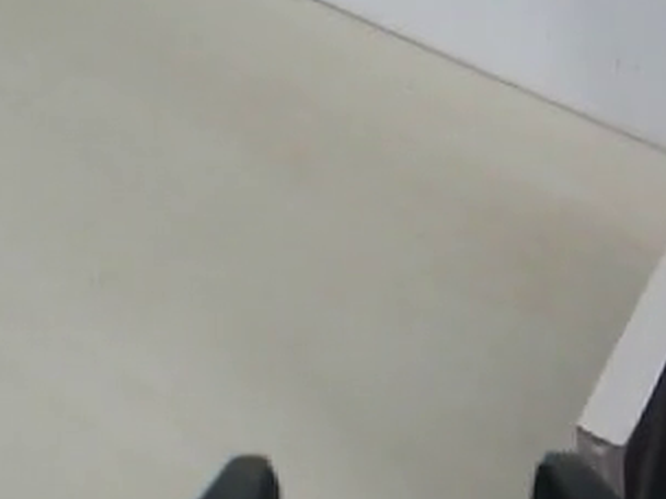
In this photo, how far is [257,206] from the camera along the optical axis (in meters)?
0.52

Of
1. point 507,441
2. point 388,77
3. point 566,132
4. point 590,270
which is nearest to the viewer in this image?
point 507,441

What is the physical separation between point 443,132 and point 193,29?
15.7cm

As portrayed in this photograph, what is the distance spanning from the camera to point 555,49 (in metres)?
0.50

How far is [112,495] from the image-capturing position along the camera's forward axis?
17.86 inches

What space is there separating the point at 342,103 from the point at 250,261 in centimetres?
10.1

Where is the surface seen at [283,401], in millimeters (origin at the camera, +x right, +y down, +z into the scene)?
(-21, 65, 465)

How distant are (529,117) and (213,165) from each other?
158 mm

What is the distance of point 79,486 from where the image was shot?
0.46 metres

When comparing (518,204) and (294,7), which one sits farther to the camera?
(294,7)

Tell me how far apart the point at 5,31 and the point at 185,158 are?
14.7cm

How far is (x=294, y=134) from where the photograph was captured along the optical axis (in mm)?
544

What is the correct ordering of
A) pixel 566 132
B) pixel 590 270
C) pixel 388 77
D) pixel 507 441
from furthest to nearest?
1. pixel 388 77
2. pixel 566 132
3. pixel 590 270
4. pixel 507 441

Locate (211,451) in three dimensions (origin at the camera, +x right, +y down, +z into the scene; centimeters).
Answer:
(-5.1, 8.5, 45.7)

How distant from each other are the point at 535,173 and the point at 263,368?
15.8 cm

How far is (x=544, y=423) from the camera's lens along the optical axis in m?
0.44

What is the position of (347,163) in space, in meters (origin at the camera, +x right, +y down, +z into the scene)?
(0.007, -0.042, 0.529)

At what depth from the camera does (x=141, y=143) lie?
1.822 ft

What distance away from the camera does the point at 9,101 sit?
584 mm

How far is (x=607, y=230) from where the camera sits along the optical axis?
48.5cm

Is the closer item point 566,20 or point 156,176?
point 566,20

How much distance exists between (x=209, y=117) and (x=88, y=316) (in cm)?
12.3

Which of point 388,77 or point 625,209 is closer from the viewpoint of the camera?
point 625,209
